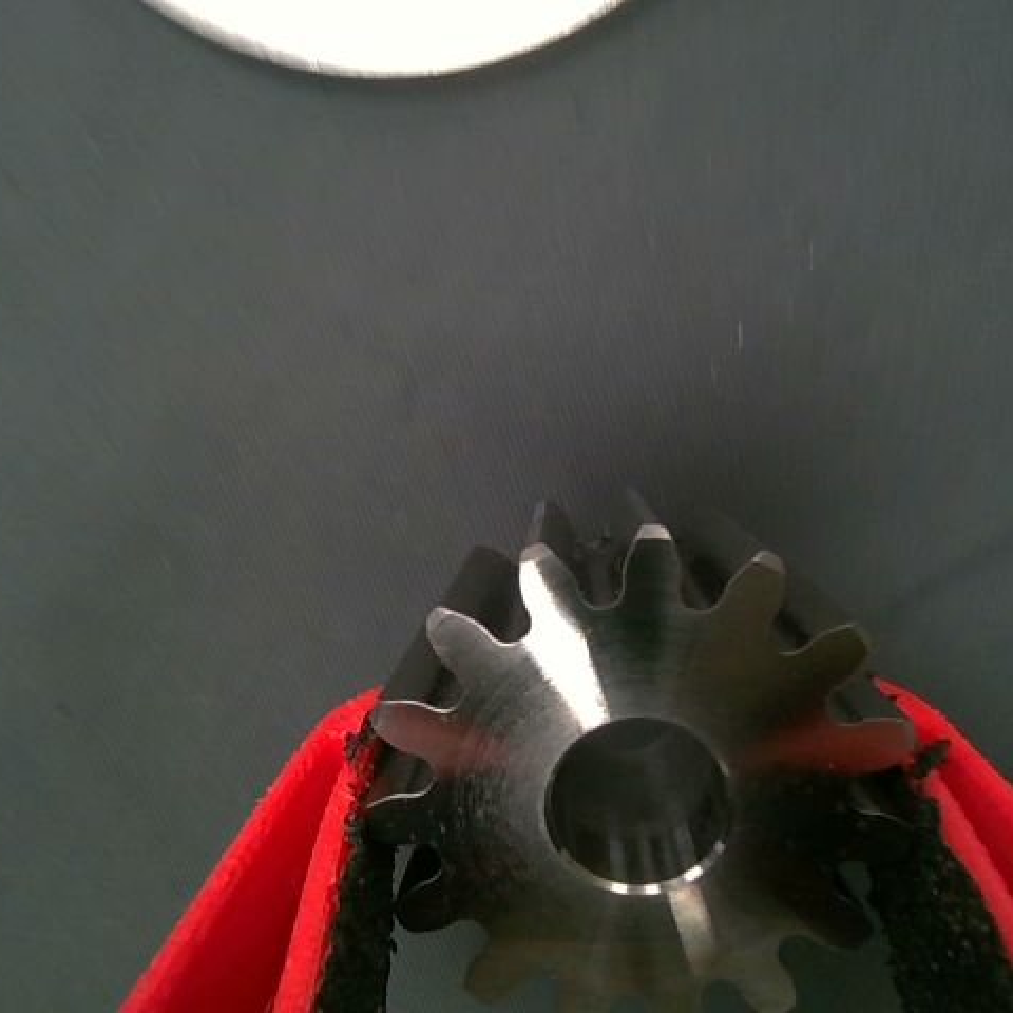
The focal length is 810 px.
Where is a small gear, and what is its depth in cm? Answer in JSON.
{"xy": [539, 779], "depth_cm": 7.0}
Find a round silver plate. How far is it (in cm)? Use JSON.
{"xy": [323, 36], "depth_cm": 12.3}
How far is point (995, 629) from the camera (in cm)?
14.9
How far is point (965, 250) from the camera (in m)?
0.133
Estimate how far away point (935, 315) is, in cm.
13.6
